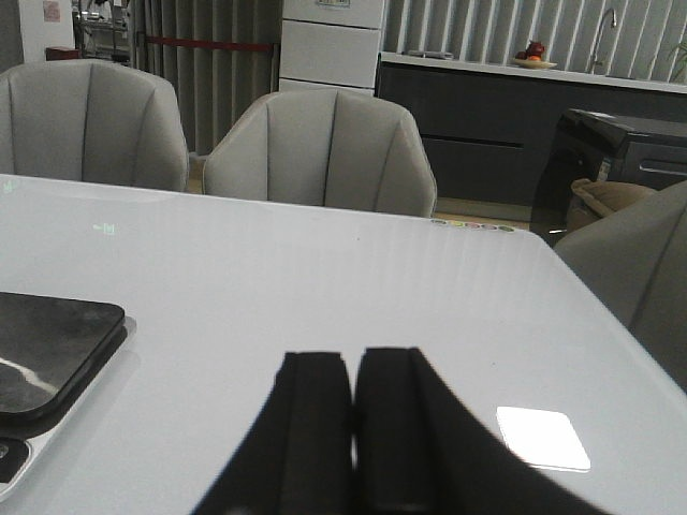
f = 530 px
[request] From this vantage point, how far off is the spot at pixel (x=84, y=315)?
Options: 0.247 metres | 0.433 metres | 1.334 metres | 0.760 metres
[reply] 0.433 metres
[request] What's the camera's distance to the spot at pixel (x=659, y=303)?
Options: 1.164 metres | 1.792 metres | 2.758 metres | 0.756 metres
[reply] 0.756 metres
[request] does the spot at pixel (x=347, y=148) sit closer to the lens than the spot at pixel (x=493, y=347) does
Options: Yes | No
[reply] No
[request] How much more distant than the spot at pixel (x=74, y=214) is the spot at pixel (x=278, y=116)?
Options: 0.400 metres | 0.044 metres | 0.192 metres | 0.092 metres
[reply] 0.400 metres
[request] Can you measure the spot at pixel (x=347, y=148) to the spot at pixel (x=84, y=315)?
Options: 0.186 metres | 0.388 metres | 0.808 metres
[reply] 0.808 metres
